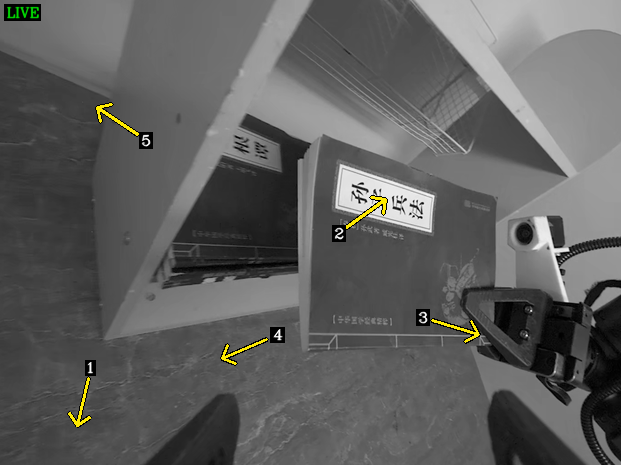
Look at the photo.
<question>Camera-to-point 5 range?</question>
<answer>19.8 inches</answer>
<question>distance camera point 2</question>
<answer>8.8 inches</answer>
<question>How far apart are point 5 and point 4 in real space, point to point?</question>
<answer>15.2 inches</answer>
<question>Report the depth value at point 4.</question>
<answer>16.2 inches</answer>
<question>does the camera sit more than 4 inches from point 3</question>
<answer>Yep</answer>
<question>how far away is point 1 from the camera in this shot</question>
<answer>12.4 inches</answer>
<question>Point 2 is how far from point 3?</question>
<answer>5.6 inches</answer>
